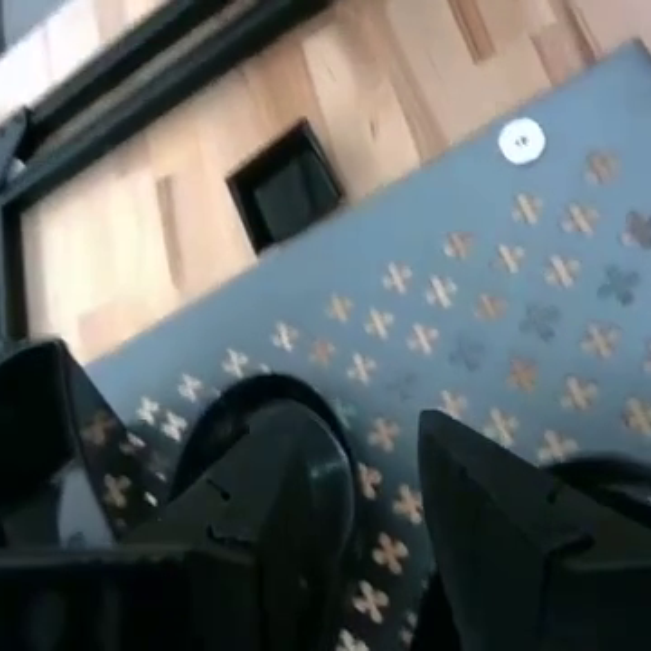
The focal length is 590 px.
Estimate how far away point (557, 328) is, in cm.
11.7
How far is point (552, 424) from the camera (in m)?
0.114
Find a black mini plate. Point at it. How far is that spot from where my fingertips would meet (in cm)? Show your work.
Where the fingertips would meet: pixel (367, 433), depth ≈ 11.0 cm
Black mini plate: pixel (284, 188), depth ≈ 35.2 cm
Ahead = object depth − fingertip depth = 35.2 − 11.0 = 24.2 cm
Right of the fingertips ≈ -2.7 cm
Down from the fingertips ≈ -10.4 cm
Distance = √(ahead² + right² + down²) = √(24.2² + (-2.7)² + (-10.4)²) = 26.5 cm
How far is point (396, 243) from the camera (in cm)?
13.9
